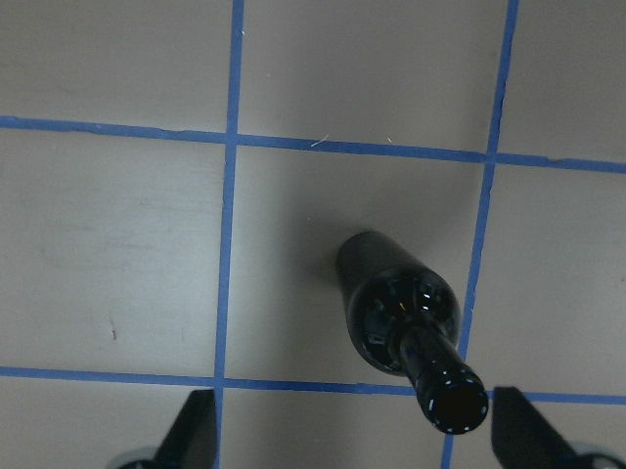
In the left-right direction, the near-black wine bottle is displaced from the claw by 38 mm right.
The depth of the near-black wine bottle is 268 mm.
